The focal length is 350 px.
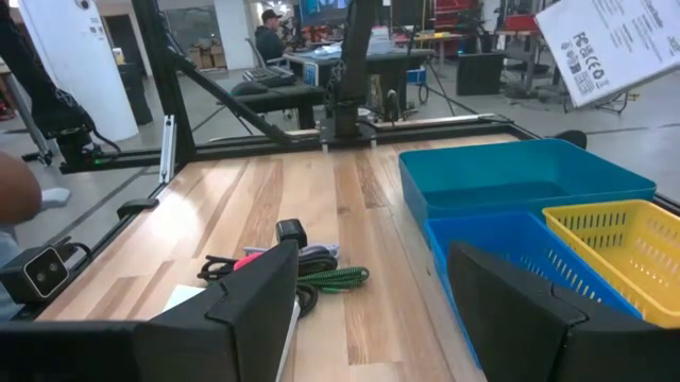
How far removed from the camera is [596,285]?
0.861 feet

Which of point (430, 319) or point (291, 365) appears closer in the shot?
point (291, 365)

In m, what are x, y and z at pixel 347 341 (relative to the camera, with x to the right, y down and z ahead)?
(0.005, 0.129, 0.302)

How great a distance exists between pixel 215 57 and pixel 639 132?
4.317 metres

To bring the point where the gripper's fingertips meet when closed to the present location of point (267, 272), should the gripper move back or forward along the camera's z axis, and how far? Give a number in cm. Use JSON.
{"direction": "back", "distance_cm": 3.0}

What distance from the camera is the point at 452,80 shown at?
13.816 ft

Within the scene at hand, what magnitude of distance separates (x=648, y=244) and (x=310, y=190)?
442 millimetres

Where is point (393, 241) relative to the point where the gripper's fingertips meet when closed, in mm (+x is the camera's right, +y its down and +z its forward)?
(54, 42, 325)

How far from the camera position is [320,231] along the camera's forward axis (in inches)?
18.34

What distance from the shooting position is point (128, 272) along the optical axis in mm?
415

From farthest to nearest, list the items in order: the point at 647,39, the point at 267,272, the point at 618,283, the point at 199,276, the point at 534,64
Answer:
the point at 534,64 → the point at 199,276 → the point at 618,283 → the point at 647,39 → the point at 267,272

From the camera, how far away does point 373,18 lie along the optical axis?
62.0cm

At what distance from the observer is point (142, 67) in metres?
4.212

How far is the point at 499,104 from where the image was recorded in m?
3.939

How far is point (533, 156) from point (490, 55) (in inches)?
151.95

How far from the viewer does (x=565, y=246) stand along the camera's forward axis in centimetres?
29.6

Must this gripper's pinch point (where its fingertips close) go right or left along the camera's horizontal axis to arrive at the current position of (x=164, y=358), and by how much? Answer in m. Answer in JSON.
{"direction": "left", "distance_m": 0.031}

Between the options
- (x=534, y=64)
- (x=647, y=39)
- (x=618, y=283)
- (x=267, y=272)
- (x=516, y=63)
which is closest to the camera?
(x=267, y=272)

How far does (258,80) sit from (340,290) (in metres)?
1.022

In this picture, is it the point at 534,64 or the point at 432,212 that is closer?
the point at 432,212

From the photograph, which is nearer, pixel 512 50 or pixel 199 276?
pixel 199 276

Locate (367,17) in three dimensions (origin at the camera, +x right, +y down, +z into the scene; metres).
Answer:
(0.044, -0.317, 0.618)

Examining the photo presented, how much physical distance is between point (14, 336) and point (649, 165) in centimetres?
339.1

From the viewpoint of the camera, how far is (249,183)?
0.637 meters

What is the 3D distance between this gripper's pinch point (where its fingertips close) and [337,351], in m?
0.217

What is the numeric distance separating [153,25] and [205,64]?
3.626m

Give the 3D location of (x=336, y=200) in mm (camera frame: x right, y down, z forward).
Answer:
(-10, 10, 547)
